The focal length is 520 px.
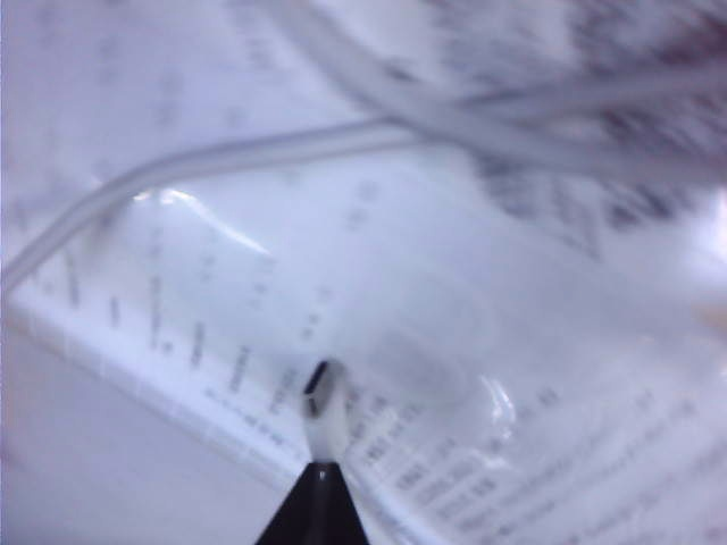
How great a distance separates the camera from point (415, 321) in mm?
83

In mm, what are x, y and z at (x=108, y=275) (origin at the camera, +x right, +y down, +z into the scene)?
(-54, 1, 107)

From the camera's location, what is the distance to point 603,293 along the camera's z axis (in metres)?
0.073

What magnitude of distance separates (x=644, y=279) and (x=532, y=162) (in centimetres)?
2.3

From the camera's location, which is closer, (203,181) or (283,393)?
(203,181)

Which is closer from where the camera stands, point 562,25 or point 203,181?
point 562,25

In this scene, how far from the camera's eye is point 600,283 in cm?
7.2

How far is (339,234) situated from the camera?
80 mm

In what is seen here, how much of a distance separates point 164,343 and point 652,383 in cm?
9.4

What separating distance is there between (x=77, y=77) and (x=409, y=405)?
7.9 cm

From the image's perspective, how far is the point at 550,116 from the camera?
0.205 feet

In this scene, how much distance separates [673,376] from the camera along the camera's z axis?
0.076 metres

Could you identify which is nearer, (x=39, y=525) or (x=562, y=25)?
(x=562, y=25)

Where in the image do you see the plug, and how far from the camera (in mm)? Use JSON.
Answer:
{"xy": [324, 408], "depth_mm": 95}

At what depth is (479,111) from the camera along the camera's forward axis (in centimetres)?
6.4

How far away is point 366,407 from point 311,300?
2.5 cm

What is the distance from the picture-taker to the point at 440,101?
2.53 inches

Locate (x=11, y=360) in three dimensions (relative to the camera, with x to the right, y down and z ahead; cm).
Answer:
(-10.5, 2.6, 15.2)
